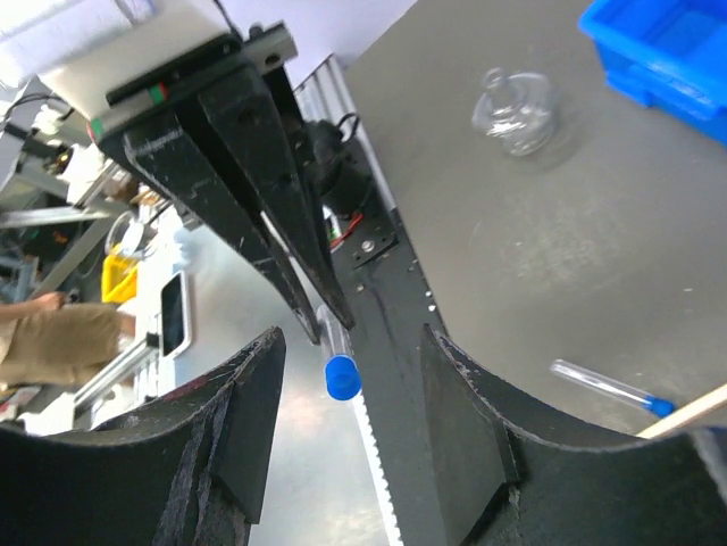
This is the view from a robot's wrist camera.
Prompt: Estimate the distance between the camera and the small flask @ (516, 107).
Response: Relative to the camera, the small flask @ (516, 107) sits at a depth of 41.6 centimeters.

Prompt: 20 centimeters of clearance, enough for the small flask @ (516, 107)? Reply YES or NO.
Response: YES.

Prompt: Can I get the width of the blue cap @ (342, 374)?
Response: Edge to edge, the blue cap @ (342, 374) spans 1.2 centimeters.

